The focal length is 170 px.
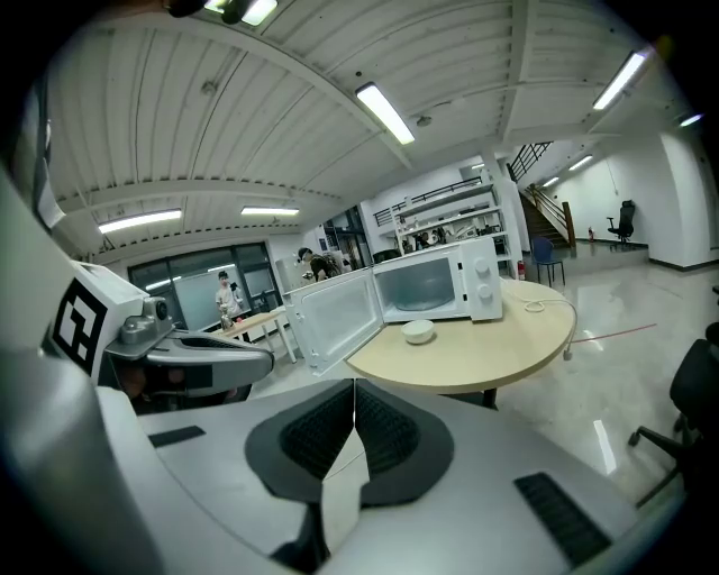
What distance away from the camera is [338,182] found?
10.427ft

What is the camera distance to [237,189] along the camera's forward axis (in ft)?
6.664

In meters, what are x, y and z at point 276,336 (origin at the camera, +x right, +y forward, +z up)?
(-1.826, 3.687, -0.885)

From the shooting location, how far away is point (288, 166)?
2.188 m

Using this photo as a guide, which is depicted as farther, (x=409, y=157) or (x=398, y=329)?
(x=409, y=157)

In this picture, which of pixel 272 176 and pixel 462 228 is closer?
pixel 272 176

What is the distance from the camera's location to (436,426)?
52 mm

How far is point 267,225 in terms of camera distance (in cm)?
423.3

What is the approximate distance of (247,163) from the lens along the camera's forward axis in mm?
1751

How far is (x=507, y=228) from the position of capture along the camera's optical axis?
2.404m

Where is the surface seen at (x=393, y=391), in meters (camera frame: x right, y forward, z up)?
(0.021, 0.087, -0.052)

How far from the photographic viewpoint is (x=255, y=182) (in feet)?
7.398

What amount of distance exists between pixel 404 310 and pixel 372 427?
624 mm

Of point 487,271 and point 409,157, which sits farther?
point 409,157

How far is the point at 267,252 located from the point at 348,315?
487.6 cm

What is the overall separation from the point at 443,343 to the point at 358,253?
17.332 ft

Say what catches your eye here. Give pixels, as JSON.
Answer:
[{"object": "thin cable", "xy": [545, 306]}]

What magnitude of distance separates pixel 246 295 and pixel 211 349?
4.777 m
